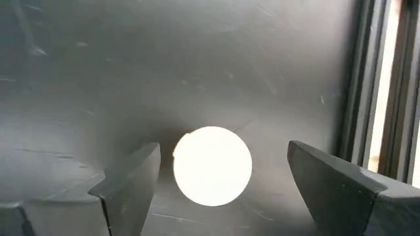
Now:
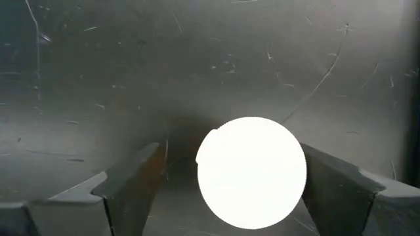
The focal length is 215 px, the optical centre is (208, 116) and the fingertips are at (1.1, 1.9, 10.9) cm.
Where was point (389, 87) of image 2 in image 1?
[321, 103]
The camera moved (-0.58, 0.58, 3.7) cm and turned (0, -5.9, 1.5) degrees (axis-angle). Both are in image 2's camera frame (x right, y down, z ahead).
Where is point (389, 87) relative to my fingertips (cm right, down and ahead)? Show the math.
Same point in image 1: (321, 103)
Lens distortion: small
Corrected for the turn = (321, 103) rotated by (0, 5.9, -1.5) degrees = (351, 99)
Shift in x = 351 - 389 = -38 px
Pixels from centre = 351 - 208 = 143 px
Depth = (focal length * move right - pixels from centre * move ahead) / shift = (215 * (-0.58) - 143 * 3.7) / (-38) = (-124.7 - 529.1) / (-38) = -653.8 / (-38) = 17.2 cm
Right of the camera ≈ 14.7 cm
Down from the camera ≈ -2.4 cm
From the fingertips = (right, down, depth) - fingertips = (14.7, -2.4, 17.2) - (1.1, 1.9, 10.9) = (13.6, -4.3, 6.3) cm
Between the fingers? no
